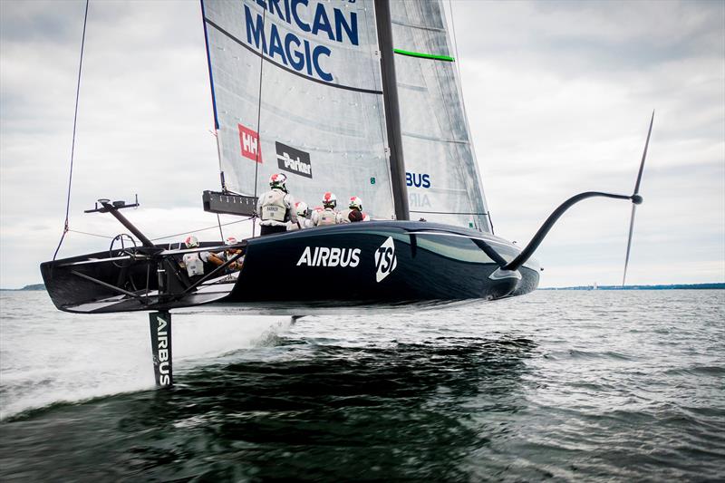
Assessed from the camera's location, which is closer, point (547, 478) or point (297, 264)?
point (547, 478)

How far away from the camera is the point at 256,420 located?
15.6ft

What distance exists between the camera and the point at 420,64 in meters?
10.0

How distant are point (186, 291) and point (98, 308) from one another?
3.97 feet

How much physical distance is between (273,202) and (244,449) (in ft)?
10.9

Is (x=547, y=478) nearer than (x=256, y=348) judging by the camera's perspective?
Yes

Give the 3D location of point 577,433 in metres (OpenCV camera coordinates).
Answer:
(1.76, 1.57, 4.27)

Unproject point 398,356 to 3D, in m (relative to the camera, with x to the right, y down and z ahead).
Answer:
(0.63, 2.02, 9.15)

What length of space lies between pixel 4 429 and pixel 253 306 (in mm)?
2548

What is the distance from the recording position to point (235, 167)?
7.86m

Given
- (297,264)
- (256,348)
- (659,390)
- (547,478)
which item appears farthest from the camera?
(256,348)

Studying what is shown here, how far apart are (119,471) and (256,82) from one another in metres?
6.17

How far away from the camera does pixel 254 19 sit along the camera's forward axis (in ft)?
26.9

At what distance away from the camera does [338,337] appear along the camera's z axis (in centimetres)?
1331

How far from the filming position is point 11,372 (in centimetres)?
778

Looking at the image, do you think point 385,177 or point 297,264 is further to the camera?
point 385,177

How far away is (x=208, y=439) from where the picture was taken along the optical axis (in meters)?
4.18

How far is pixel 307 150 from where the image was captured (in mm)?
8500

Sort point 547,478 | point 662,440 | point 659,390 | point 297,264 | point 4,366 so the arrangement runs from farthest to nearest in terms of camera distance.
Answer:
1. point 4,366
2. point 659,390
3. point 297,264
4. point 662,440
5. point 547,478

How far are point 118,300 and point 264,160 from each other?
9.74 ft

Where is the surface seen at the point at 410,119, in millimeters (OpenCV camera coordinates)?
(912, -2302, 9797)

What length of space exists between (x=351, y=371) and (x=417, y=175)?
154 inches

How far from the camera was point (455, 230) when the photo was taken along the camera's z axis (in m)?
6.10
